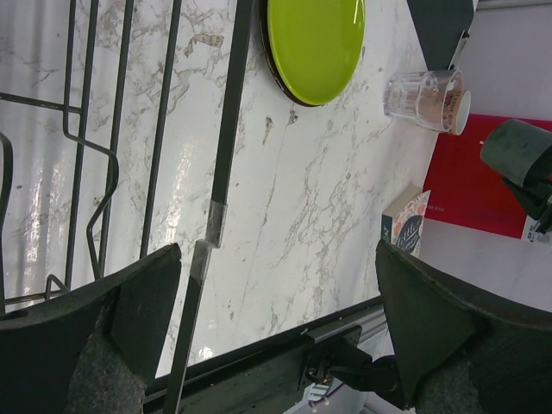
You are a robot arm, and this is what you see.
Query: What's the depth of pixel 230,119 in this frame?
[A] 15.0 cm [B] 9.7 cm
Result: [A] 15.0 cm
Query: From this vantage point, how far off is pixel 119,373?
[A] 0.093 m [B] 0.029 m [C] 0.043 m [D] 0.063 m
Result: [A] 0.093 m
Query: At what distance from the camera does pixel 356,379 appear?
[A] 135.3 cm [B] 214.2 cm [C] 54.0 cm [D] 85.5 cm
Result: [C] 54.0 cm
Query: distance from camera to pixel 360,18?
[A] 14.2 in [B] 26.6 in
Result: [A] 14.2 in
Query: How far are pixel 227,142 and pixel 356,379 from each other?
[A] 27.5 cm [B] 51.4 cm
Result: [B] 51.4 cm
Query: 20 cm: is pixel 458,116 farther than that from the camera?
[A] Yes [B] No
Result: [A] Yes
